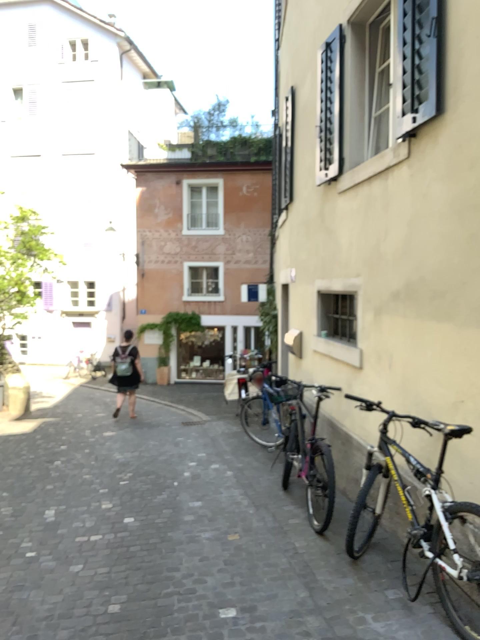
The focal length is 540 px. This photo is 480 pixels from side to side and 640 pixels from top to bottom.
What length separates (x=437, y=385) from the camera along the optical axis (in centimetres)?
322

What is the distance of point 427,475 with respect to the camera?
9.60ft

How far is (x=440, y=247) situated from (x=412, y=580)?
193cm

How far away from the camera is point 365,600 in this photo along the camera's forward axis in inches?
117

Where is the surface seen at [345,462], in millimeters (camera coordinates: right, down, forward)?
(909, 1262, 4727)

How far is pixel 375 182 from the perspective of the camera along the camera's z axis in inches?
163

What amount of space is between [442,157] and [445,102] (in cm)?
31

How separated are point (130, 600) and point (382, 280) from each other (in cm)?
270

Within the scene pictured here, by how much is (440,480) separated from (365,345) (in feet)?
4.88

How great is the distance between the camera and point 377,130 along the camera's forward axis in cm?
453

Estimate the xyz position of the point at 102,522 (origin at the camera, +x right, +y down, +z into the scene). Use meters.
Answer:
(-1.10, 1.63, 4.31)

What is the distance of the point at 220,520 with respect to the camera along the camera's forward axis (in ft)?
14.0

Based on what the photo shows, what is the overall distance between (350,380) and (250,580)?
1.97 m

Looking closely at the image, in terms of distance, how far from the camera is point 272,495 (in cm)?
485

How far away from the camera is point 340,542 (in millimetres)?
3754

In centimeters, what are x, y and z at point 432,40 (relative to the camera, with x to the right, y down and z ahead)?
(118, -171, 332)

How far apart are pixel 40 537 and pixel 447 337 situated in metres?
3.25

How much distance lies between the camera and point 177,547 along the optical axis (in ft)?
12.4
